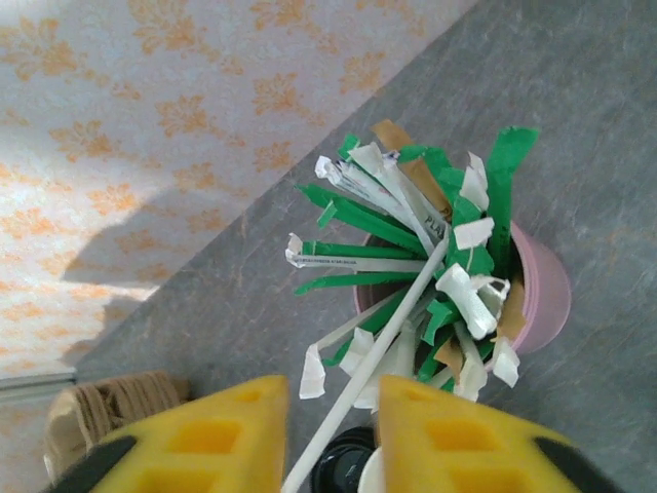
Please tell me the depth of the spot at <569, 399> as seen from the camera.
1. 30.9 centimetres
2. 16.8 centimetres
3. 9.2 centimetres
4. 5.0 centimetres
1

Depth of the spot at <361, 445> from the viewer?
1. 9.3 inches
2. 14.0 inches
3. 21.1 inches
2

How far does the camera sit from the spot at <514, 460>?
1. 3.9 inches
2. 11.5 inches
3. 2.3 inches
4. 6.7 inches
3

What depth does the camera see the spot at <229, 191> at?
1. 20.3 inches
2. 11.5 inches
1

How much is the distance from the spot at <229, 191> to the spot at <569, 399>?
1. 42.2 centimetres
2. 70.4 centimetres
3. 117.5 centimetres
1

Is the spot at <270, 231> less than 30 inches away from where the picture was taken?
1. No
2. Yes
2

